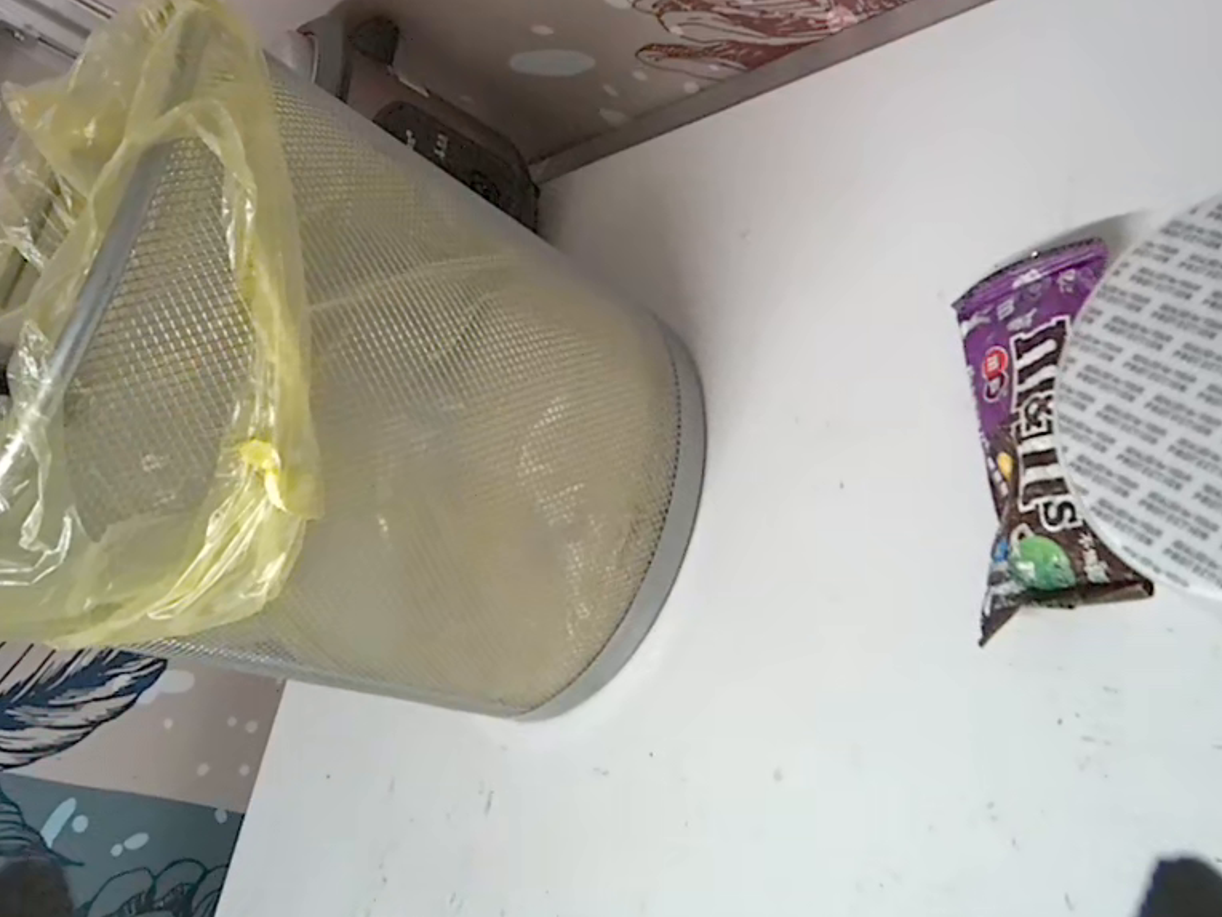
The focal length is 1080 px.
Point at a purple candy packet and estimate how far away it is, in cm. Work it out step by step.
Location: (1053, 562)
Edges: (1018, 260), (1064, 605)
Size in pixels = √((1064 - 1018)² + (605 - 260)²) = 348 px
Actual size ≈ 11.9 cm
Depth = focal length × actual size / size in pixels = 1080 × 11.9 / 348 = 36.9 cm
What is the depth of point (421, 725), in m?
0.616
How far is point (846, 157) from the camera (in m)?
0.516
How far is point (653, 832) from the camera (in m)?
0.449
